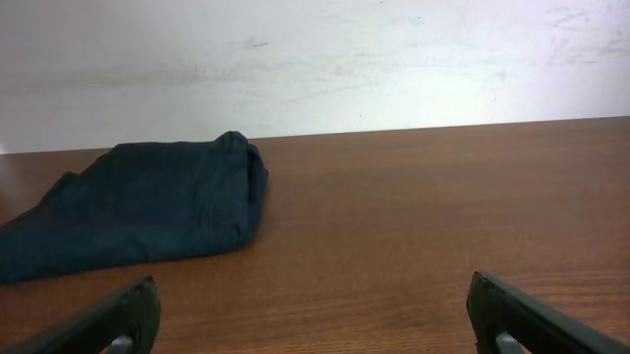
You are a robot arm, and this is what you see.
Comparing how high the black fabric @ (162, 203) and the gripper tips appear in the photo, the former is higher.
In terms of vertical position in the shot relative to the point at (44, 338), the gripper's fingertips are further up.
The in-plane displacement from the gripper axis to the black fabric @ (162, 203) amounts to 17.9 cm left and 11.9 cm down.
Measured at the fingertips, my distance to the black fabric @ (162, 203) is 33.0 cm.
